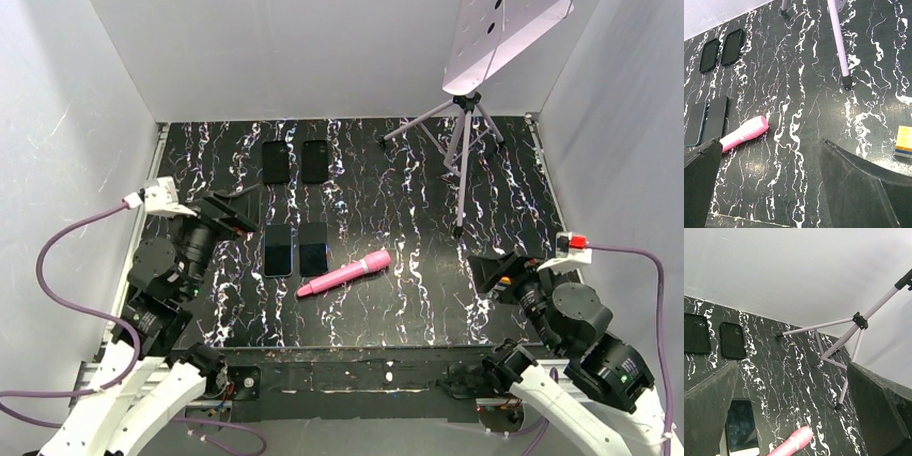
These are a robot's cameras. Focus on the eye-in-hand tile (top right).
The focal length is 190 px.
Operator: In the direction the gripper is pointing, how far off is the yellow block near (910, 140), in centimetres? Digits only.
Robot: 6.6
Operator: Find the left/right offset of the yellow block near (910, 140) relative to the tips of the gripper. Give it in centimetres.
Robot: 19.9 to the right
